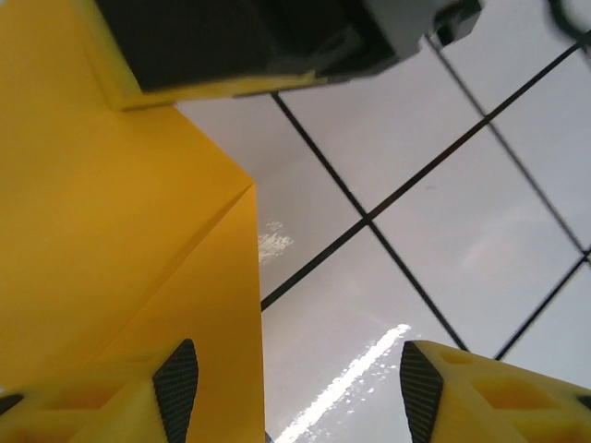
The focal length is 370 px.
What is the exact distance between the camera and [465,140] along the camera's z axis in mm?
205

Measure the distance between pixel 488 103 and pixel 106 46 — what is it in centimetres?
20.9

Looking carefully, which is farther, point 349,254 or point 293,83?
point 349,254

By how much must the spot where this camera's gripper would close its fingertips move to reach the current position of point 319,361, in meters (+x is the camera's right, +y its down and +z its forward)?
(0.010, 0.028, 0.072)

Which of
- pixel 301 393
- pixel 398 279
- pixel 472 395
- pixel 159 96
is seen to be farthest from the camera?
pixel 398 279

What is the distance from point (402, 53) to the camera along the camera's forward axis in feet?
0.259

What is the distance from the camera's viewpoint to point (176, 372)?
3.18 inches

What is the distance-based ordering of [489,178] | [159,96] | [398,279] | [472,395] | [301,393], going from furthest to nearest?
[489,178], [398,279], [301,393], [159,96], [472,395]

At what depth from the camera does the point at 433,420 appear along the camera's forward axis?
0.242 feet

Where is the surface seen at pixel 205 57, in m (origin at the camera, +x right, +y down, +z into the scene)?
(-0.017, -0.032, 0.069)

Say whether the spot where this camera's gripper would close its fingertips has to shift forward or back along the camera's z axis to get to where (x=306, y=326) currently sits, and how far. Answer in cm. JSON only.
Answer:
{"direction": "forward", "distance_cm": 7.3}

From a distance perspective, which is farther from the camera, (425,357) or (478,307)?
(478,307)

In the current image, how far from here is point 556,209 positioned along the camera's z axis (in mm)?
215

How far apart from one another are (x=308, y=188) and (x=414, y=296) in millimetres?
75

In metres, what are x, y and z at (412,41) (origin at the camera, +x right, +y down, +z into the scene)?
(0.024, -0.037, 0.074)

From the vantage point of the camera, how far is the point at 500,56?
22.2 cm

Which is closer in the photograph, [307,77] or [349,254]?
[307,77]

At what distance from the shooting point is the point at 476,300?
0.191m

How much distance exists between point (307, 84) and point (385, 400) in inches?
5.76

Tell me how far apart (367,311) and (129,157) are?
12.4 cm

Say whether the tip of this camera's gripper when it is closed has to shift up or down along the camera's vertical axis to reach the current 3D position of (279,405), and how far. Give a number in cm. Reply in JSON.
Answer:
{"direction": "down", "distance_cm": 4.5}

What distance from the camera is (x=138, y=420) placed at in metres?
0.063

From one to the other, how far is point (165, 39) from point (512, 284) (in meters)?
0.205

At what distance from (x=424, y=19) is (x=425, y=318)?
0.149 m

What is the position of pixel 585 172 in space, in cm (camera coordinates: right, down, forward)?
(18.2, -3.2, 22.5)

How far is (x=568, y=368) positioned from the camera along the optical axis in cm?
19.9

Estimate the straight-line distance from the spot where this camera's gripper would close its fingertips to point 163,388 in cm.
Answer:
3.4
